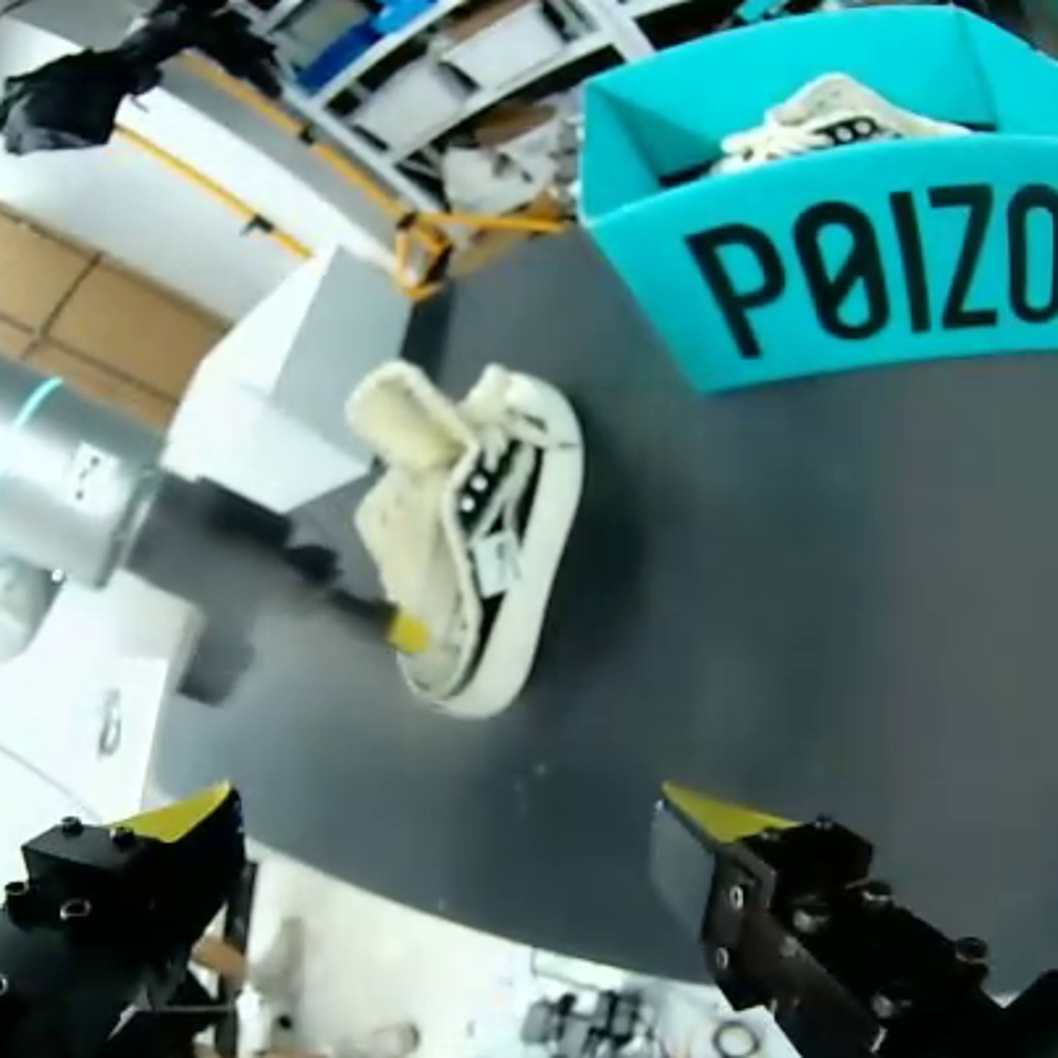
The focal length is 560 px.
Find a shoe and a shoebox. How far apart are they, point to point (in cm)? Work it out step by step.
Shoe: at (468, 513), depth ≈ 32.6 cm
Shoebox: at (807, 229), depth ≈ 18.7 cm
Gap across the image ≈ 21.4 cm
Depth gap = 32.6 − 18.7 = 13.9 cm
Straight-line distance = √(gap across the image² + depth gap²) = √(21.4² + 13.9²) = 25.5 cm
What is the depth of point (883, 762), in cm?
19.7
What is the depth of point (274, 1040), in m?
1.324
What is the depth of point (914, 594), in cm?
20.9
